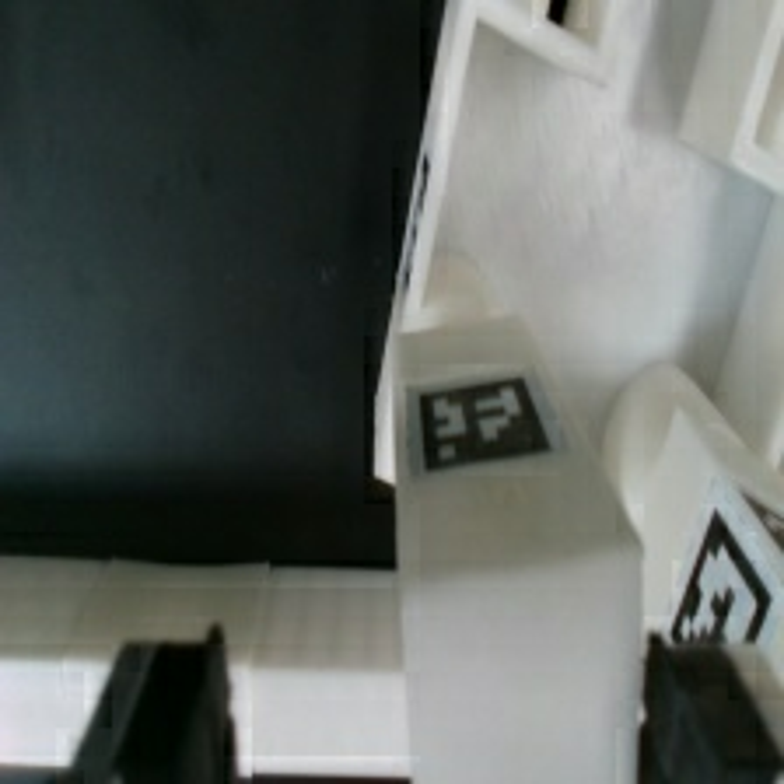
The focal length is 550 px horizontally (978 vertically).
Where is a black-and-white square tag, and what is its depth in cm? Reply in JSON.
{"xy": [495, 421], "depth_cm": 9.7}
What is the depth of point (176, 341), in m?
0.167
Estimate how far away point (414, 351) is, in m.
0.123
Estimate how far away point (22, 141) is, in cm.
15.3
